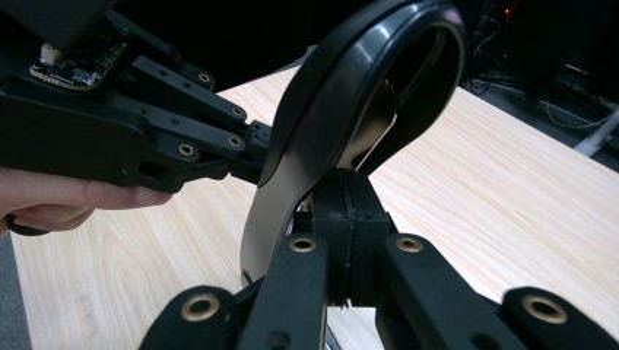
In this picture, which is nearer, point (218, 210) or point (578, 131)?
point (218, 210)

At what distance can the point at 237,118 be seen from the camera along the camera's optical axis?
0.468 feet

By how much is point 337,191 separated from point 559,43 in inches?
65.91

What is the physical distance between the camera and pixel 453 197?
0.353 metres

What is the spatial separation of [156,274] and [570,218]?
1.393 ft

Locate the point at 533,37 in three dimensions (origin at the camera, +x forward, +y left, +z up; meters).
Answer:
(1.458, -1.046, 0.645)

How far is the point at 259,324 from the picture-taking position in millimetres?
51

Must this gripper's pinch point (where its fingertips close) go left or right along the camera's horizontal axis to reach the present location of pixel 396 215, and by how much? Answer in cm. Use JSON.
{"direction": "right", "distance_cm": 8.3}

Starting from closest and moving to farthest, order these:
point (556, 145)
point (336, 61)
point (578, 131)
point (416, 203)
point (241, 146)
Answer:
point (336, 61) → point (241, 146) → point (416, 203) → point (556, 145) → point (578, 131)

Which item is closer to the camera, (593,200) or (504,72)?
(593,200)

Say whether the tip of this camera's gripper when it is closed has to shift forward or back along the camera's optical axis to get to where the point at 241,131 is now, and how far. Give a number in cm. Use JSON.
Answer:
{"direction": "forward", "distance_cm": 3.5}

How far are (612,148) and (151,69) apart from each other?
1.938m

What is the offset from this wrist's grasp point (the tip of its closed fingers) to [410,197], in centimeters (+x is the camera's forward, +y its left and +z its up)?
(23.7, -10.4, -1.6)

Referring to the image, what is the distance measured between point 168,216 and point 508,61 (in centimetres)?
187.0

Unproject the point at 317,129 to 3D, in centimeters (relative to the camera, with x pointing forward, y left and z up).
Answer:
(7.5, -0.2, 1.1)

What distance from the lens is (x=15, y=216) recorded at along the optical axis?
140mm

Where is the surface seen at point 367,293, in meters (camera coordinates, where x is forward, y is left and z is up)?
(0.083, -0.015, -0.031)

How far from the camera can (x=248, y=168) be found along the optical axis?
0.143m

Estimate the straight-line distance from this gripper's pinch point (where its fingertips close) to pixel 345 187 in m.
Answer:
0.015

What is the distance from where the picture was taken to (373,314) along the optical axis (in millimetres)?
263

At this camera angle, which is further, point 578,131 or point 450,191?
point 578,131

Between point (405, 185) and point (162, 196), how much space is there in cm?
28.7

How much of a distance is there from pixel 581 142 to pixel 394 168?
153.1 centimetres

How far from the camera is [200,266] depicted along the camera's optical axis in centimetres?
28.2

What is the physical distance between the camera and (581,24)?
47.15 inches

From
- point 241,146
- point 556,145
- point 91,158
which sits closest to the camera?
point 91,158

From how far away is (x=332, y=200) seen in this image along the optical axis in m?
0.090
